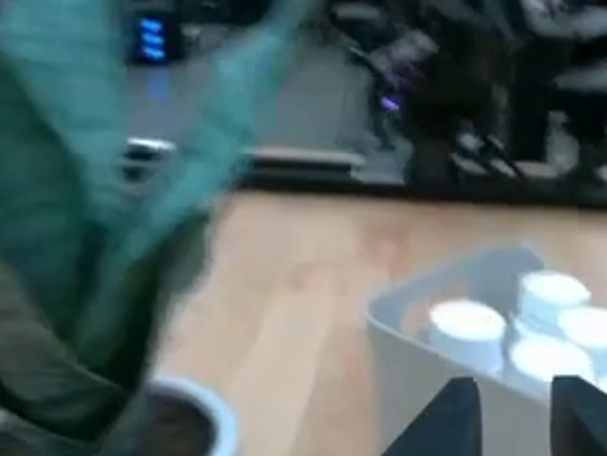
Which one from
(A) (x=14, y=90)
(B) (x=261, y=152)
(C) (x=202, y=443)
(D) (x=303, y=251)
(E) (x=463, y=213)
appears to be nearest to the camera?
(A) (x=14, y=90)

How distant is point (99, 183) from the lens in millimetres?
229

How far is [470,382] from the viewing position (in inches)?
3.87

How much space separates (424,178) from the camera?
29.95 inches

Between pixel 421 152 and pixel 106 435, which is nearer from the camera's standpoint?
pixel 106 435

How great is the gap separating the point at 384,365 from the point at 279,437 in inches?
3.55

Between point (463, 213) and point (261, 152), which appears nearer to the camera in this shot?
point (463, 213)

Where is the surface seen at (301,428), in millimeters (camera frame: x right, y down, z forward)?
(0, 109, 387)

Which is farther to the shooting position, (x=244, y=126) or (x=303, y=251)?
(x=303, y=251)

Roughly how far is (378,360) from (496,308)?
0.105 m

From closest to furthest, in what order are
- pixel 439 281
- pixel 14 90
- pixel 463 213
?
pixel 14 90, pixel 439 281, pixel 463 213

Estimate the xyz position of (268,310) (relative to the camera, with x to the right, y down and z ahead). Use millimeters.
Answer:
(-23, 59, 521)

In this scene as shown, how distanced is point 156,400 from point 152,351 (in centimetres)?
7.1

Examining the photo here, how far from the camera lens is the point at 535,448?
0.265 metres

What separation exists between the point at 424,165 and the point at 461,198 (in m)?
0.053

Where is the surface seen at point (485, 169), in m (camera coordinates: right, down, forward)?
(0.202, -0.065, 0.774)

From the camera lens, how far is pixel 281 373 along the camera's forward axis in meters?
0.440

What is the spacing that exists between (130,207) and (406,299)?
0.170 meters

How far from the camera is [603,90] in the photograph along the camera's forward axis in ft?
3.738

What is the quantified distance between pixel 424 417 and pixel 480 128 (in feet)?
2.274

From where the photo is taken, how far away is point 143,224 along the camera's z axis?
0.697ft

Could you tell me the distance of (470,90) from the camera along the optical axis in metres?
0.703

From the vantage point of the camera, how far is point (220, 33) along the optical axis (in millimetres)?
4963
